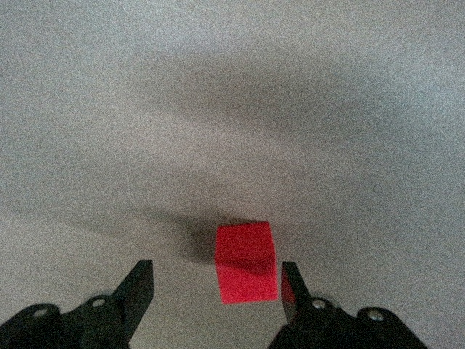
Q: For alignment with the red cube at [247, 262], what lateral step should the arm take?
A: right: 1.7cm
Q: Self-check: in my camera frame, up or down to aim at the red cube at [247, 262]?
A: up
